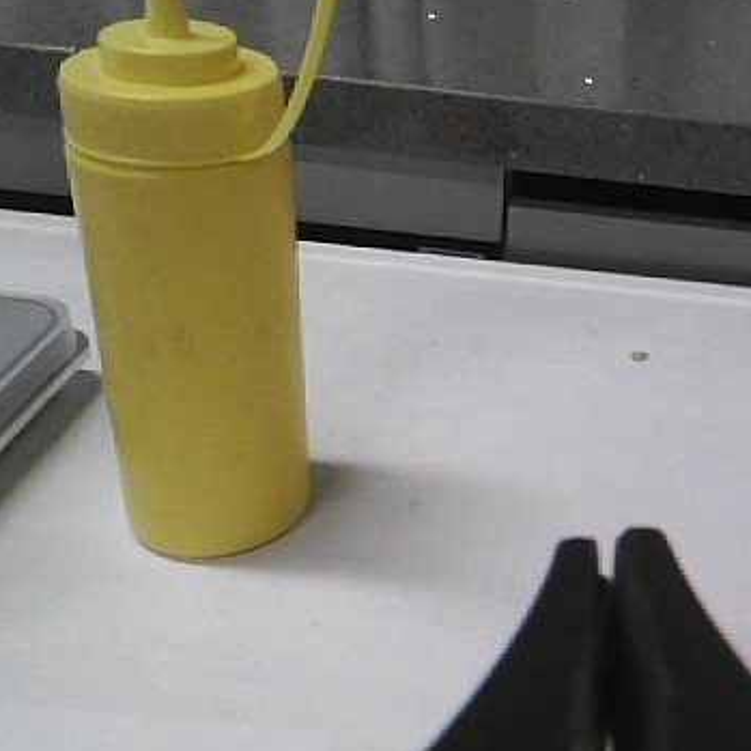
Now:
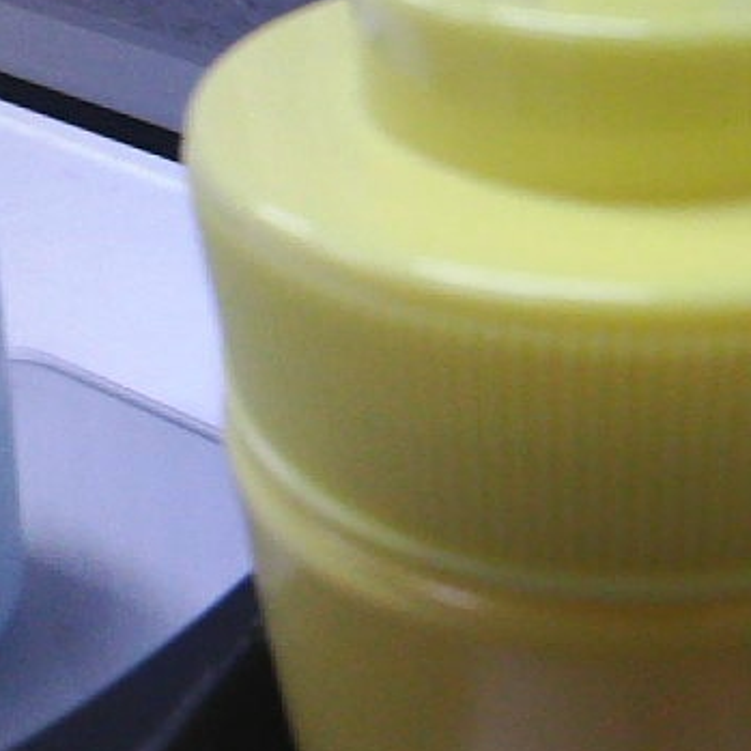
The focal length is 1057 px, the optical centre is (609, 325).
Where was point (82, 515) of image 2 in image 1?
out of view
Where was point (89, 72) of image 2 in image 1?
out of view
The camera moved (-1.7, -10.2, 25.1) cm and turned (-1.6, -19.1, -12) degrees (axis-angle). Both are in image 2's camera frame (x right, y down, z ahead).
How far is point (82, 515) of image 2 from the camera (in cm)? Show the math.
Same point in image 1: out of view, so can't triangulate
Estimated depth ~ 23.0 cm
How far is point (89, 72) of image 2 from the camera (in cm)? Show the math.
Same point in image 1: out of view, so can't triangulate
Estimated depth ~ 46.7 cm
